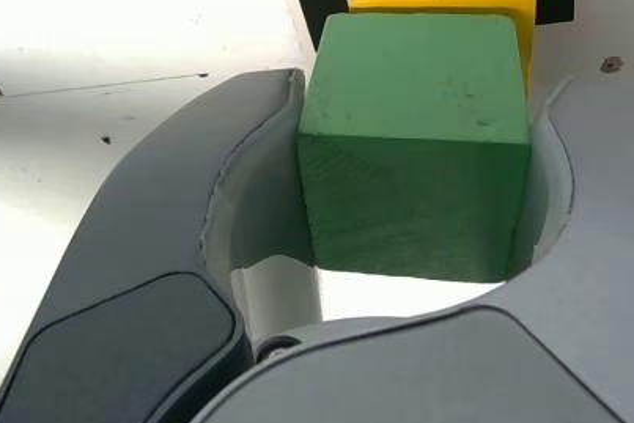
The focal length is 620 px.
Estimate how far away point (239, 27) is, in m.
0.25
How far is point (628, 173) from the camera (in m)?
0.08
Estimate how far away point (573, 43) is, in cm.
22.7
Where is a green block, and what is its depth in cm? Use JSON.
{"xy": [412, 143], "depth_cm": 10.1}
